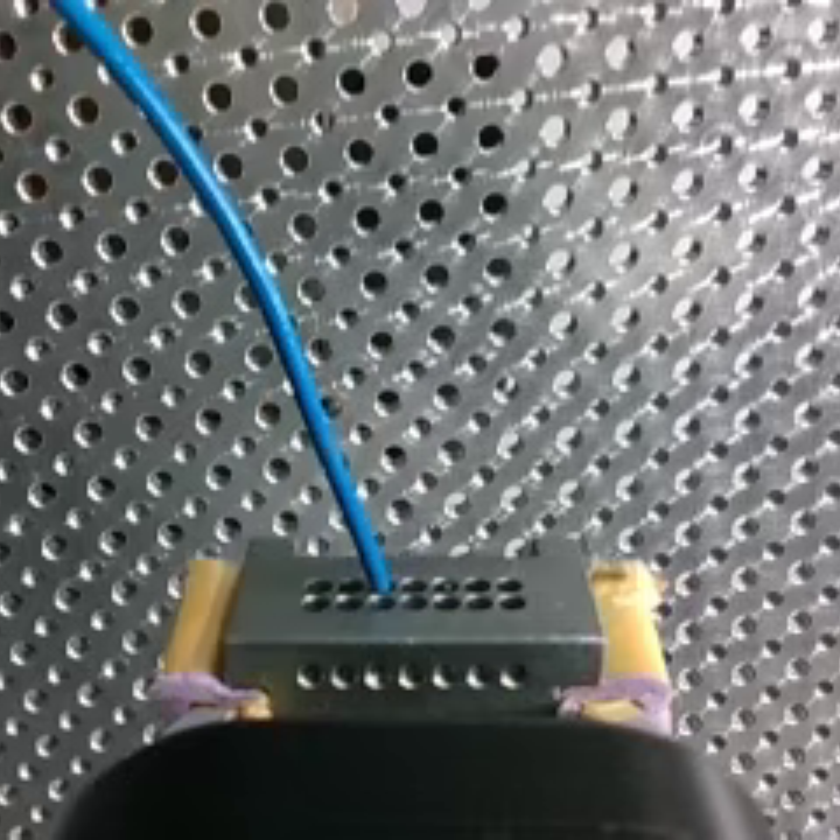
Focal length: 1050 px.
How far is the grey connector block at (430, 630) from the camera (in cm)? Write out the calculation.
Physical span ≈ 4.1 cm
Edge pixels: (222, 630), (600, 630)
Apparent span = 600 − 222 = 378 px
Depth = focal length × physical span ÷ apparent span = 1050 × 4.1 ÷ 378 = 11.4 cm
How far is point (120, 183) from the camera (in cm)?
32.2
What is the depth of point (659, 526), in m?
0.369
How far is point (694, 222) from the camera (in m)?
0.331
